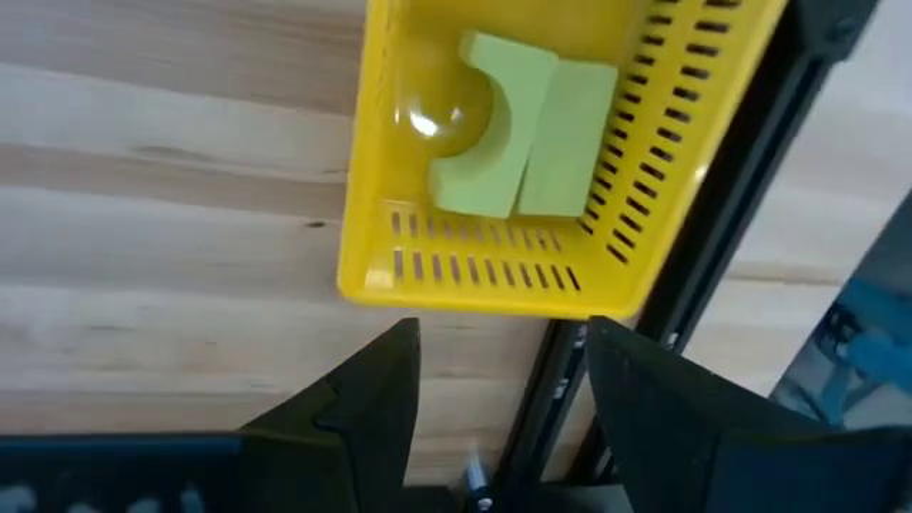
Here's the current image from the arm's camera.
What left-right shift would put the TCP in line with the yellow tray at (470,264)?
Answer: Left 0.3 inches
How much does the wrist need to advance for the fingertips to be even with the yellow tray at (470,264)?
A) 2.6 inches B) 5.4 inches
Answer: A) 2.6 inches
